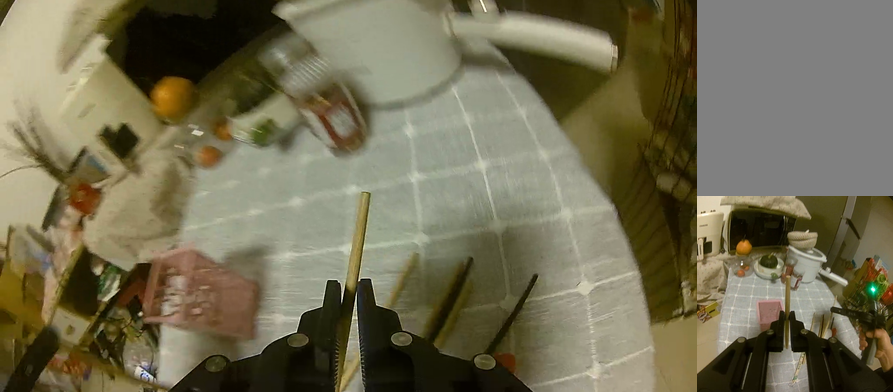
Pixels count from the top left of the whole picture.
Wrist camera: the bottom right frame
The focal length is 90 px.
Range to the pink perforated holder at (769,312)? around 304 mm
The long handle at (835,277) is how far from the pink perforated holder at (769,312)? around 438 mm
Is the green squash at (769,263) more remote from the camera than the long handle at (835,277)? no
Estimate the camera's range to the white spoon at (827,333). around 333 mm
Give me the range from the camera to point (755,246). around 475 mm
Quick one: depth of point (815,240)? around 431 mm
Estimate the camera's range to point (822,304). around 474 mm
